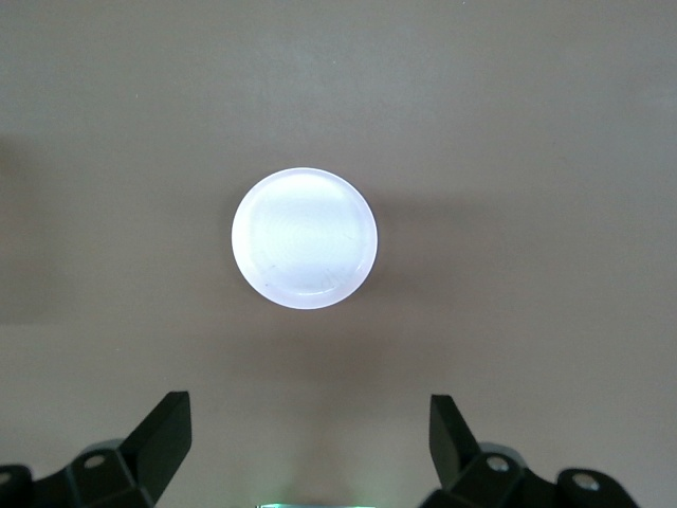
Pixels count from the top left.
The displacement from the fingertips to the pink plate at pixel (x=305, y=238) in the end-effector frame is 32 millimetres to the left, 39 millimetres up and 376 millimetres forward.
